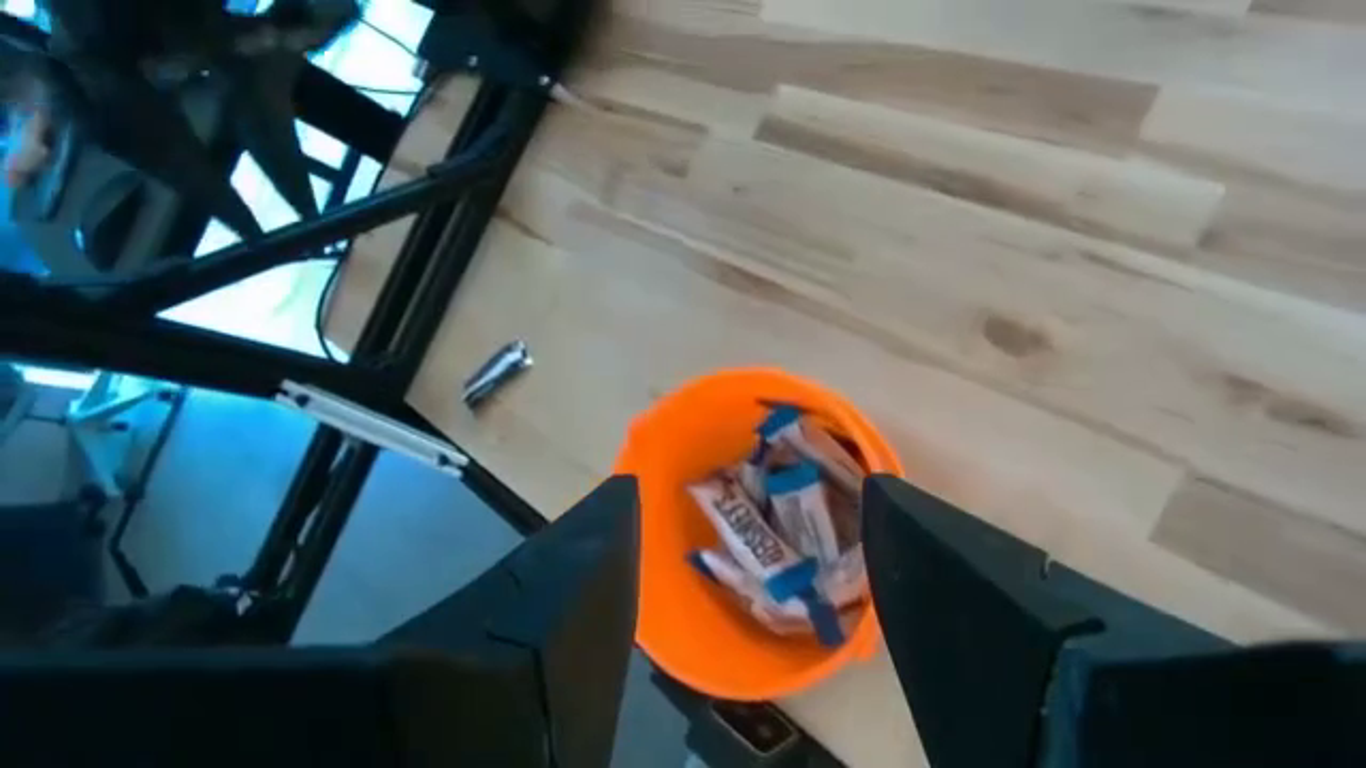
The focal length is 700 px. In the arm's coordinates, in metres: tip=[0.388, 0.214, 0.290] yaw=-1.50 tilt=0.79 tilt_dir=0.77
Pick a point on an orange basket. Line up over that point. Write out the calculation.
Orange basket: pixel (748, 621)
Spot straight below the gripper: (1038, 524)
Offset right in the picture ≈ -0.142 m
Offset up in the picture ≈ -0.050 m
Picture right, in the arm's axes = (cos(yaw), sin(yaw)) = (cos(-1.50), sin(-1.50)) = (0.071, -0.997)
Picture up, in the arm's axes = (-sin(yaw), cos(yaw)) = (0.997, 0.071)
Move = offset right × picture right + offset up × picture up = -0.142 × (0.071, -0.997) + (-0.050) × (0.997, 0.071) = (-0.060, 0.138) m
Target = tip + move = (0.388, 0.214) + (-0.060, 0.138) = (0.328, 0.352) m
Length of the move = √((-0.060)² + 0.138²) = 0.150 m
Already lined up (within 0.02 m)? 0.150 ≥ 0.02, so no
